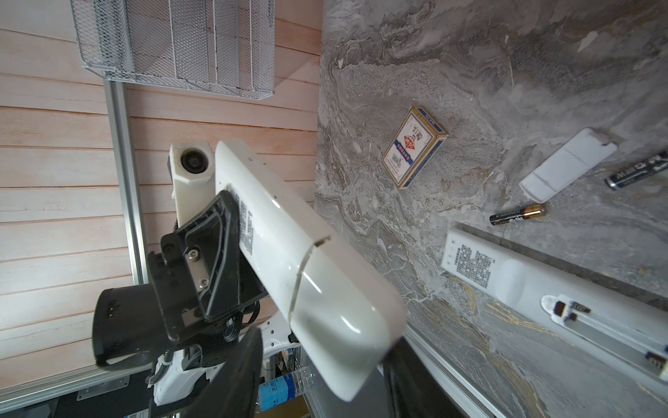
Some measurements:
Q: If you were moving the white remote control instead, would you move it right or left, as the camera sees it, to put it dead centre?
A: left
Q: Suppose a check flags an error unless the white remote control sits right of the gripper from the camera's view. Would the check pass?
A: yes
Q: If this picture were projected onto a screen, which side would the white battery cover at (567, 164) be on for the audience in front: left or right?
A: right
